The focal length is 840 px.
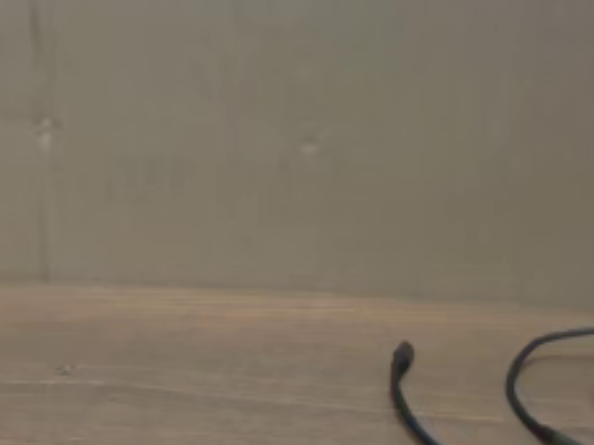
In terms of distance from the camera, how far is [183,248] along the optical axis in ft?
2.066

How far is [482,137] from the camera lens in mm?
607

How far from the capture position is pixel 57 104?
0.597 meters

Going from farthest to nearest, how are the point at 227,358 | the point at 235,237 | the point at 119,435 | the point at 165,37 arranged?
the point at 235,237 → the point at 165,37 → the point at 227,358 → the point at 119,435

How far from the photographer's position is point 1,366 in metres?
0.505

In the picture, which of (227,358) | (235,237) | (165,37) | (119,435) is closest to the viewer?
(119,435)

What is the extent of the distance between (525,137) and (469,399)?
19.9 cm

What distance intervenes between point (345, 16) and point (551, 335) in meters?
0.256

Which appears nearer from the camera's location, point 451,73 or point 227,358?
point 227,358

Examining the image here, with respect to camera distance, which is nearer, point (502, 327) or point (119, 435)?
point (119, 435)

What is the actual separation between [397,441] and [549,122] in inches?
10.29

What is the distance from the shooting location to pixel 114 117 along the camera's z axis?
0.600 meters

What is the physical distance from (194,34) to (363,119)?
13.1 cm

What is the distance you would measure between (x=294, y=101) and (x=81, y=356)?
229mm

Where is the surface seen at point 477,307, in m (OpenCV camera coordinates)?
(0.129, 0.064, 0.632)

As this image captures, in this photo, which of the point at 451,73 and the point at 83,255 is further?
the point at 83,255

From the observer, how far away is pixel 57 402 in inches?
18.50

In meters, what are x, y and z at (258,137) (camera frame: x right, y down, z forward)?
(-0.029, -0.059, 0.605)

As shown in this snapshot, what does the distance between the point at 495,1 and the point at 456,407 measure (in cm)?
26.6

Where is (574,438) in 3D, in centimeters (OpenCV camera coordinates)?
(15.1, 12.0, 47.2)

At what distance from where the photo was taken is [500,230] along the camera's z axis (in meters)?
0.627

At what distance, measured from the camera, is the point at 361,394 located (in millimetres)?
502

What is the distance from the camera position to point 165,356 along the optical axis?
0.531 metres
